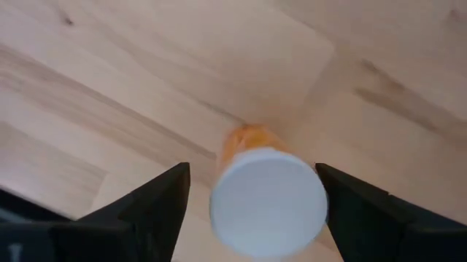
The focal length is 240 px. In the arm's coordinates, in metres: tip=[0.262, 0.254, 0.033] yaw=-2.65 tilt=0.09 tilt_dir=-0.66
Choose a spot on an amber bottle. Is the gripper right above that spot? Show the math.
Amber bottle: pixel (266, 193)
Going straight down, the gripper lands at: (255, 170)
Error right in the image ≈ 0.004 m
Error up in the image ≈ -0.003 m
Image right, in the arm's axes = (cos(yaw), sin(yaw)) = (cos(-2.65), sin(-2.65)) = (-0.882, -0.472)
Image up, in the arm's axes = (-sin(yaw), cos(yaw)) = (0.472, -0.882)
Move = error right * image right + error up * image up = 0.004 * (-0.882, -0.472) + (-0.003) * (0.472, -0.882) = (-0.005, 0.001) m
New position = tip + move = (0.262, 0.254) + (-0.005, 0.001) = (0.257, 0.255) m
Length of the move = sqrt((-0.005)^2 + 0.001^2) = 0.005 m
Lined up (within 0.02 m)? 0.005 < 0.02, so yes
